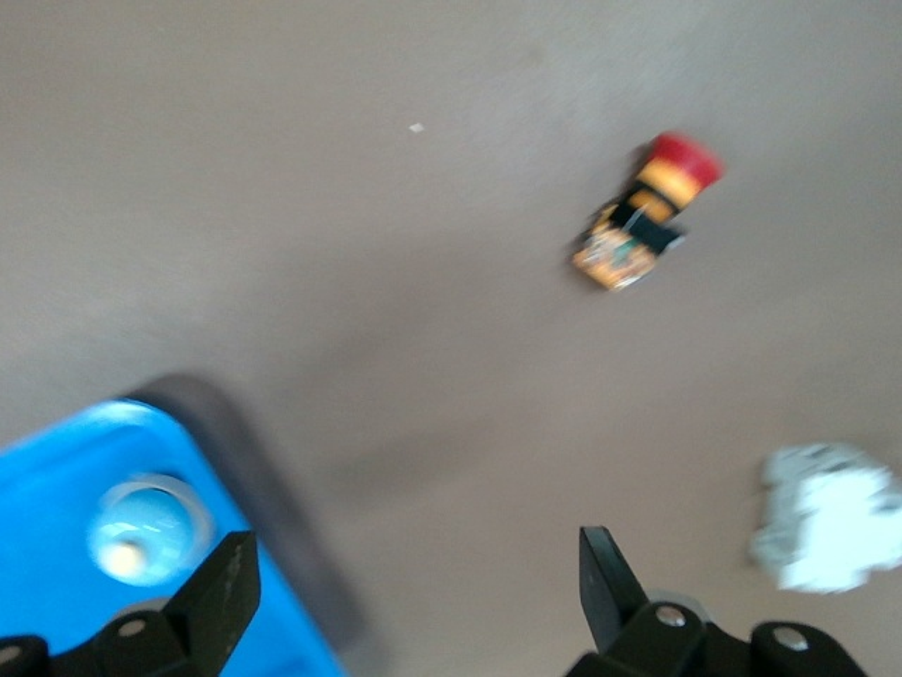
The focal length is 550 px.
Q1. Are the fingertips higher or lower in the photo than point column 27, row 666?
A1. Higher.

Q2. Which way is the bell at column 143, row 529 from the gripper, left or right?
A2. Left.

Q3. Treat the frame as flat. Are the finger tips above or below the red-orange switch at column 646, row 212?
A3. Below.

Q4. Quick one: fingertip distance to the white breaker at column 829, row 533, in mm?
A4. Approx. 273 millimeters.

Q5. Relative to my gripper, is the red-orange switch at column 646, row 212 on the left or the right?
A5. Right.

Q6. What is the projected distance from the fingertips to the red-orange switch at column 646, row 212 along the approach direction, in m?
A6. Approx. 0.119 meters.

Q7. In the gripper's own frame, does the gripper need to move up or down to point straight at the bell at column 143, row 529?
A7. Down.

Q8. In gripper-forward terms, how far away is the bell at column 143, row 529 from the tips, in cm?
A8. Approx. 13.9 centimeters.

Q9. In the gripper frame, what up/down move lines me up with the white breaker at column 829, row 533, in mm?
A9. 67 millimeters down.

